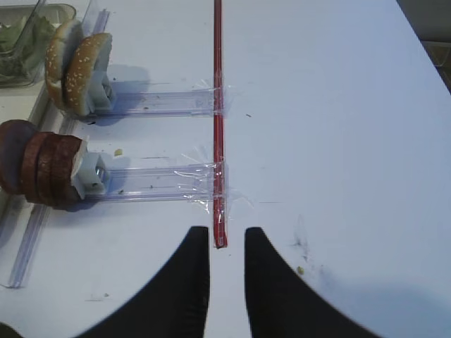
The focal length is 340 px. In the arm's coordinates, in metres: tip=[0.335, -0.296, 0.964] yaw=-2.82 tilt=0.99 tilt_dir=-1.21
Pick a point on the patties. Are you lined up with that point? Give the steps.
Patties: at (42, 170)
Where the gripper would land if lowered straight down: (238, 333)
Gap right in the image ≈ -0.154 m
Gap up in the image ≈ 0.111 m
Image right, in the arm's axes = (cos(yaw), sin(yaw)) = (cos(-2.82), sin(-2.82)) = (-0.949, -0.316)
Image up, in the arm's axes = (-sin(yaw), cos(yaw)) = (0.316, -0.949)
Move = gap right * image right + gap up * image up = -0.154 * (-0.949, -0.316) + 0.111 * (0.316, -0.949) = (0.181, -0.057) m
Target = tip + move = (0.335, -0.296) + (0.181, -0.057) = (0.516, -0.353) m
Distance to move = sqrt(0.181^2 + (-0.057)^2) = 0.190 m
Lined up (within 0.02 m)? 0.190 >= 0.02, so no
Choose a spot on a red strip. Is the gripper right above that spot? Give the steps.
Red strip: at (217, 120)
Where the gripper would land if lowered straight down: (238, 333)
Gap right in the image ≈ -0.020 m
Gap up in the image ≈ 0.213 m
Image right, in the arm's axes = (cos(yaw), sin(yaw)) = (cos(-2.82), sin(-2.82)) = (-0.949, -0.316)
Image up, in the arm's axes = (-sin(yaw), cos(yaw)) = (0.316, -0.949)
Move = gap right * image right + gap up * image up = -0.020 * (-0.949, -0.316) + 0.213 * (0.316, -0.949) = (0.086, -0.196) m
Target = tip + move = (0.335, -0.296) + (0.086, -0.196) = (0.421, -0.492) m
Distance to move = sqrt(0.086^2 + (-0.196)^2) = 0.214 m
Lined up (within 0.02 m)? 0.214 >= 0.02, so no
